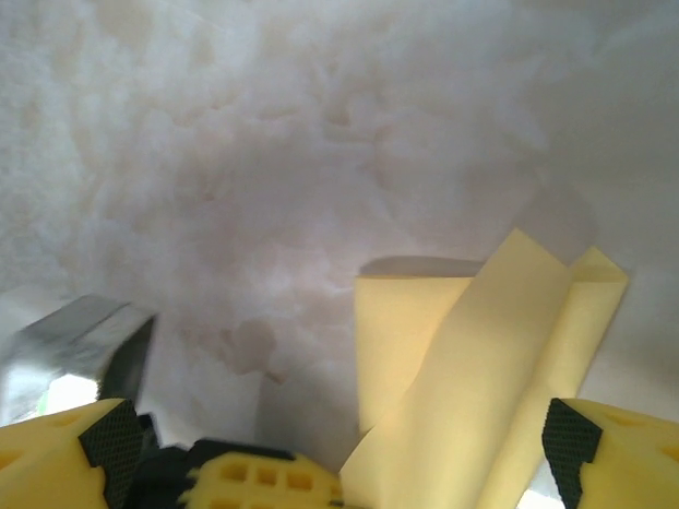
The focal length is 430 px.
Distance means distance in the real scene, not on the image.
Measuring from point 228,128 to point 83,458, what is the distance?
0.523 feet

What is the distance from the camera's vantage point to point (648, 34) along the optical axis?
0.337 feet

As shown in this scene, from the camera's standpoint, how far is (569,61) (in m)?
0.11

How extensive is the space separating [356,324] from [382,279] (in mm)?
21

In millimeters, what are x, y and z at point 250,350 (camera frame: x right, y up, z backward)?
(-41, -44, -197)

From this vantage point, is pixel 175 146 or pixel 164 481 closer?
pixel 164 481

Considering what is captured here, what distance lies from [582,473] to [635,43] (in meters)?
0.10

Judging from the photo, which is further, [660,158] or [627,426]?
[660,158]

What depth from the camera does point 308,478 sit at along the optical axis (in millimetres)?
159

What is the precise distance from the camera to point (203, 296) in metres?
0.22

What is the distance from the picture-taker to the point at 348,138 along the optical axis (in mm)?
159

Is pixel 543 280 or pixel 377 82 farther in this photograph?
pixel 377 82

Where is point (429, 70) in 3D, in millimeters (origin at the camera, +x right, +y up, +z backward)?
(29, 59, -138)

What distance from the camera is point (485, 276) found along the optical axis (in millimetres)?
127

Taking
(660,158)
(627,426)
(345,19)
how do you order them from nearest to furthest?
(627,426) < (660,158) < (345,19)

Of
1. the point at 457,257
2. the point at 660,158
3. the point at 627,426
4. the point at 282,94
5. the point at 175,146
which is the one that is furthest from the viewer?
the point at 175,146

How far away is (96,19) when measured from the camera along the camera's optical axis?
28.6cm

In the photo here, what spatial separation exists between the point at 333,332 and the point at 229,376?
0.234ft

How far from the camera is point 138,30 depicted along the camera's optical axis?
25.3cm

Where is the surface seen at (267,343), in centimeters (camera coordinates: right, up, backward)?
(-3.2, -3.9, -18.9)

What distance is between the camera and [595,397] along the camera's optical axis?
0.11 metres

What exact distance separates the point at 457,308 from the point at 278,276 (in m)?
0.08

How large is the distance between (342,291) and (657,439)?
0.353 ft
